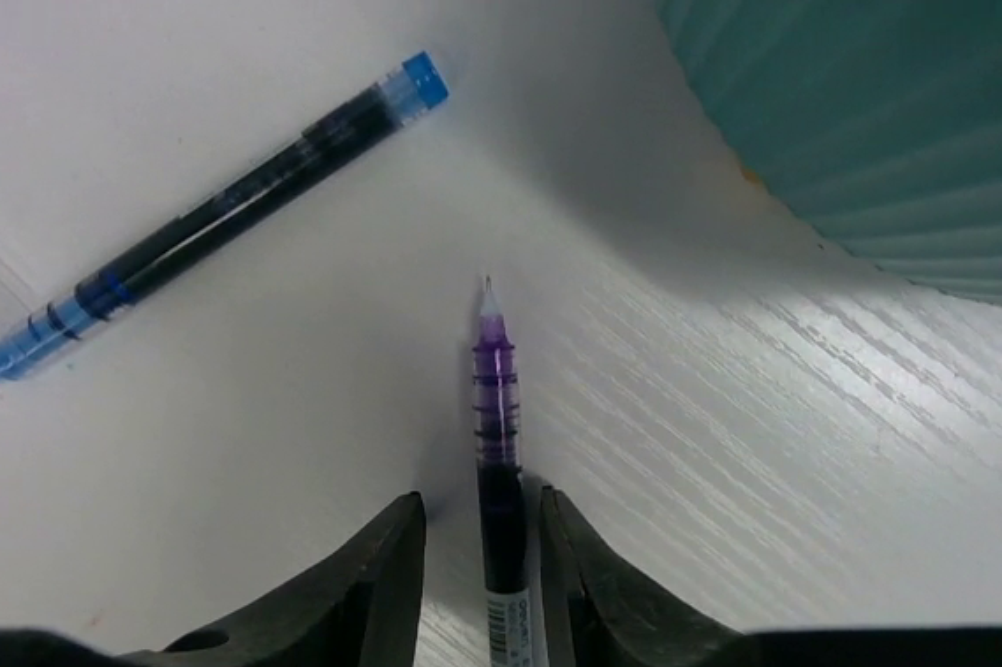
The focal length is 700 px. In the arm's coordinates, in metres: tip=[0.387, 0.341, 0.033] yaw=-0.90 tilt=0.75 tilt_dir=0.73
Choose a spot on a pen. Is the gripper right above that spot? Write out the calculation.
Pen: pixel (409, 90)
Where the gripper would land: (481, 506)
Gap right in the picture ≈ -0.011 m
Gap up in the picture ≈ 0.084 m
Picture right, in the arm's axes = (cos(yaw), sin(yaw)) = (cos(-0.90), sin(-0.90)) = (0.622, -0.783)
Picture up, in the arm's axes = (-sin(yaw), cos(yaw)) = (0.783, 0.622)
Move = gap right × picture right + gap up × picture up = -0.011 × (0.622, -0.783) + 0.084 × (0.783, 0.622) = (0.059, 0.061) m
New position = tip + move = (0.387, 0.341) + (0.059, 0.061) = (0.446, 0.402) m
Distance to move = √(0.059² + 0.061²) = 0.085 m
Lined up (within 0.02 m)? 0.085 ≥ 0.02, so no
